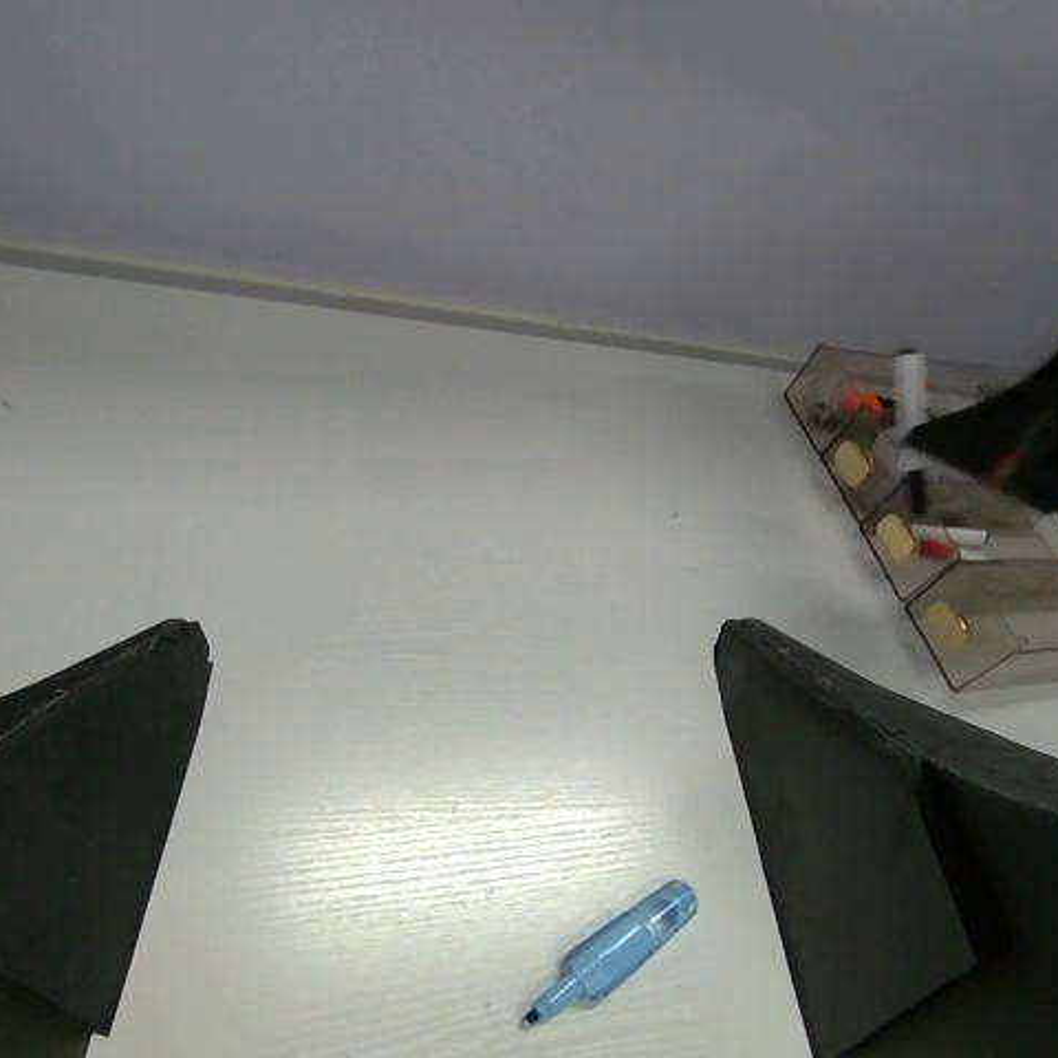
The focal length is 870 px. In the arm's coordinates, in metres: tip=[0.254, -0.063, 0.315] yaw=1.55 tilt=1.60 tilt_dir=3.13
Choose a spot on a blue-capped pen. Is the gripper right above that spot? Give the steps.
Blue-capped pen: pixel (616, 948)
Going straight down, the gripper lands at: (264, 1018)
Offset right in the image ≈ 0.167 m
Offset up in the image ≈ 0.040 m
Image right, in the arm's axes = (cos(yaw), sin(yaw)) = (cos(1.55), sin(1.55)) = (0.021, 1.000)
Image up, in the arm's axes = (-sin(yaw), cos(yaw)) = (-1.000, 0.021)
Move = offset right · image right + offset up · image up = 0.167 · (0.021, 1.000) + 0.040 · (-1.000, 0.021) = (-0.036, 0.168) m
New position = tip + move = (0.254, -0.063) + (-0.036, 0.168) = (0.218, 0.105) m
Length of the move = √((-0.036)² + 0.168²) = 0.172 m
Lined up (within 0.02 m)? 0.172 ≥ 0.02, so no
